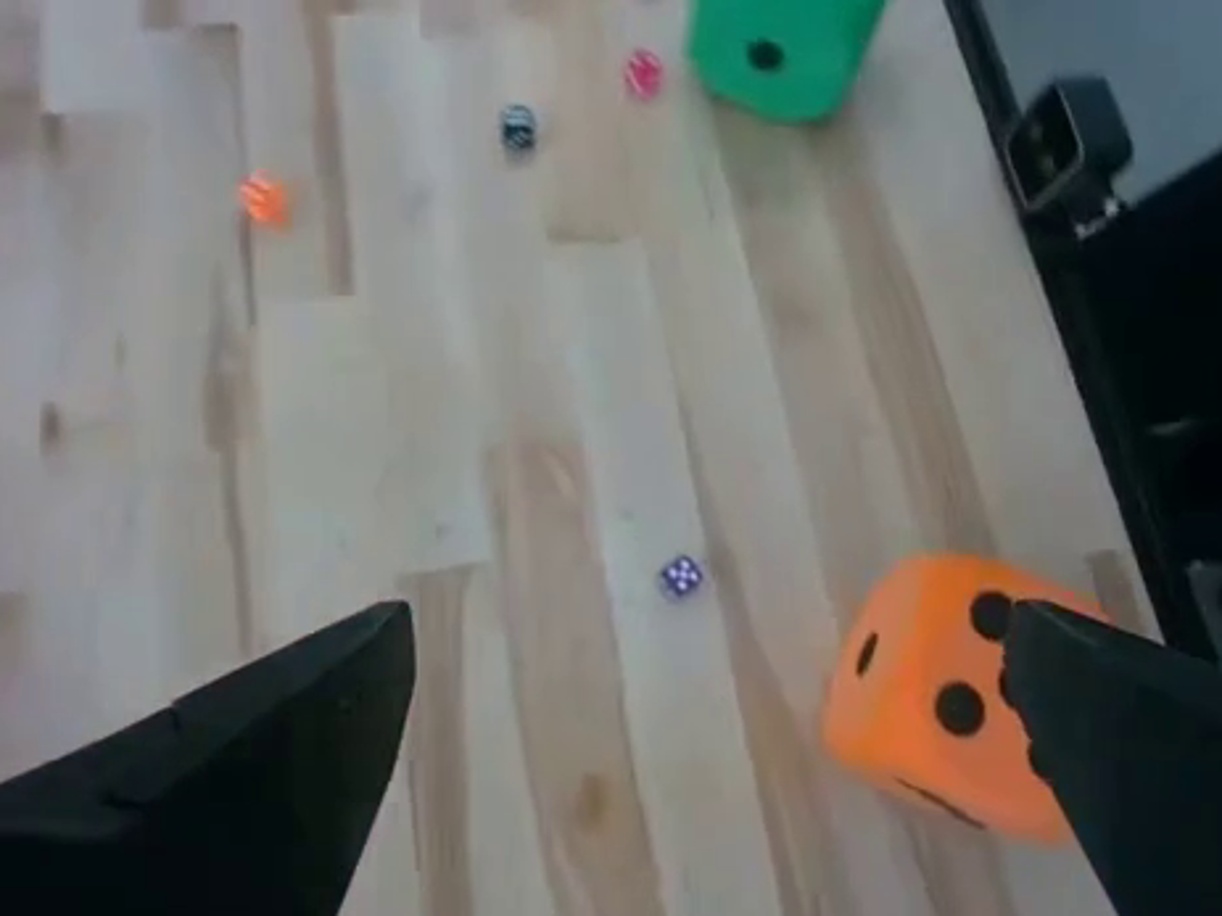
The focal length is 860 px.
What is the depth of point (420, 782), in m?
0.32
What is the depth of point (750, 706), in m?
0.34
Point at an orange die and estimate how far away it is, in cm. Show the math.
Pixel: (922, 721)
Opposite edges: (936, 807), (1007, 569)
Span in the image = sqrt((1007 - 936)**2 + (807 - 569)**2) = 248 px
Physical span ~ 8.0 cm
Distance from the camera = focal length * physical span / span in the image = 860 * 8.0 / 248 = 27.7 cm
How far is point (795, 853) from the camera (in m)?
0.33
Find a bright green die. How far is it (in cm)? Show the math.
Pixel: (774, 48)
Opposite edges: (692, 60), (861, 60)
Span in the image = 861 - 692 = 169 px
Physical span ~ 8.0 cm
Distance from the camera = focal length * physical span / span in the image = 860 * 8.0 / 169 = 40.7 cm
